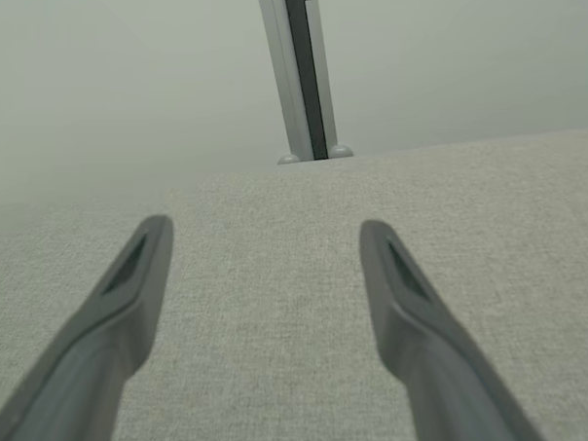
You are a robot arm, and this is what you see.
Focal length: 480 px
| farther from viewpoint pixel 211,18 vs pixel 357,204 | Pixel 211,18 |
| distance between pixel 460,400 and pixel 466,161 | 346mm |
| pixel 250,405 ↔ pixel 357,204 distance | 176mm |
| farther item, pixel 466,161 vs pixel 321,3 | Pixel 321,3 |
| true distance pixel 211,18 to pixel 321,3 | 155mm |
